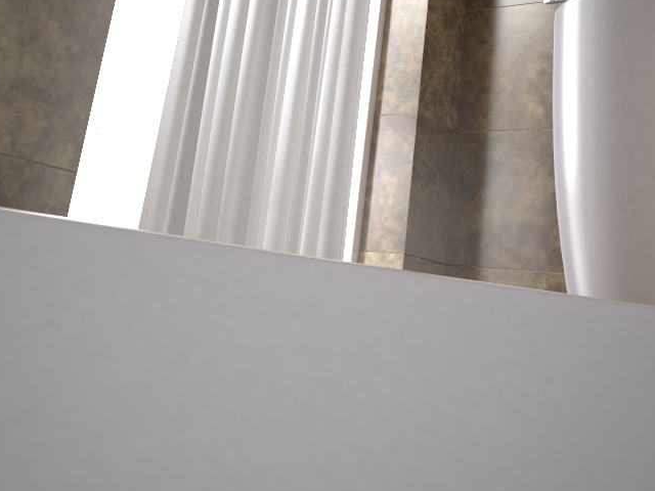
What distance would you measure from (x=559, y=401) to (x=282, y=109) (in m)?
1.45

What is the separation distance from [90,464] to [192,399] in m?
0.05

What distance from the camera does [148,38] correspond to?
2.78m

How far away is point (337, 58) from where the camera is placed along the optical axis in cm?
195

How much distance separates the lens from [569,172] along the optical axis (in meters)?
1.83

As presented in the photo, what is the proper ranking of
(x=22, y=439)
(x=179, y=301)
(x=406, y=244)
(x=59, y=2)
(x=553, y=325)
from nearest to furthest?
(x=22, y=439)
(x=179, y=301)
(x=553, y=325)
(x=59, y=2)
(x=406, y=244)

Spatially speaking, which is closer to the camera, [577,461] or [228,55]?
[577,461]

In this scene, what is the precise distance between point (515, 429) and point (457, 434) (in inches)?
1.2

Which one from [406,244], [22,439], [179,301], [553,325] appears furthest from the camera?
[406,244]

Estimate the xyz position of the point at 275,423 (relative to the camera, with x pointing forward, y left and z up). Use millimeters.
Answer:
(426, 23, -75)

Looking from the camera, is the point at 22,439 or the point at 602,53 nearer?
the point at 22,439

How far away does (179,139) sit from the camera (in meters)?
1.60

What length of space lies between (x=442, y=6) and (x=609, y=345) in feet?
6.63

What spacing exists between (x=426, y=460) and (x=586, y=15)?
1551 millimetres

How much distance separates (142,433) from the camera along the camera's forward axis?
1.31 ft

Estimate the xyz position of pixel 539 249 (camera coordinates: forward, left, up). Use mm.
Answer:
(2282, -528, -5)

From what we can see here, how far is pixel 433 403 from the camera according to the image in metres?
0.46

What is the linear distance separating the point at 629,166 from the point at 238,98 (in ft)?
2.50

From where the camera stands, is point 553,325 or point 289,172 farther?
point 289,172

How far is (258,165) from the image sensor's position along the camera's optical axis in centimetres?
177

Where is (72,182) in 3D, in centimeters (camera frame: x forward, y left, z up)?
(150, 42, 10)

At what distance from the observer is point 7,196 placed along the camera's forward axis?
55.3 inches

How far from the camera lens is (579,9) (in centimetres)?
182
